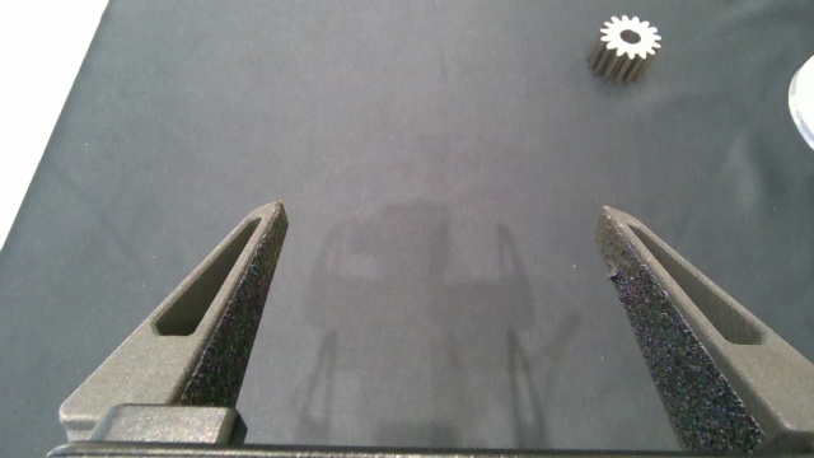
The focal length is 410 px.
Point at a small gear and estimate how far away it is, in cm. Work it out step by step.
Location: (626, 48)
Edges: (600, 37), (650, 62)
Size in pixels = sqrt((650 - 600)^2 + (62 - 37)^2) = 56 px
Real size ≈ 3.9 cm
Distance from the camera = focal length * real size / size in pixels = 410 * 3.9 / 56 = 28.6 cm
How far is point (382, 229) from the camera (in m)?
0.261
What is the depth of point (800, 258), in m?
0.248
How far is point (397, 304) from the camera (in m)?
0.242
